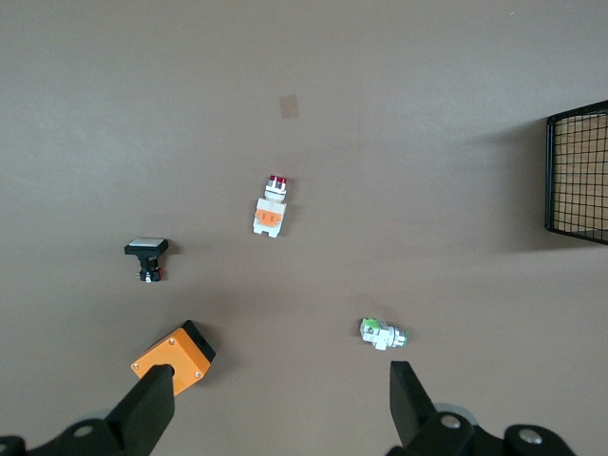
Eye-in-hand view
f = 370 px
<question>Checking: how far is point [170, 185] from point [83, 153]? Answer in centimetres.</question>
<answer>~13.3 cm</answer>
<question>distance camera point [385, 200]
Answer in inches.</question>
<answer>Roughly 20.3 in.</answer>
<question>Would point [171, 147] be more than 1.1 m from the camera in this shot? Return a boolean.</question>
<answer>false</answer>
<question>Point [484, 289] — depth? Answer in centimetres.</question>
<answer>The depth is 53.2 cm.</answer>
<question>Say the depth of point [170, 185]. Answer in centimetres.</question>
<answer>52.3 cm, roughly.</answer>
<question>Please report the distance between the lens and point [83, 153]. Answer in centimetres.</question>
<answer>52.0 cm.</answer>
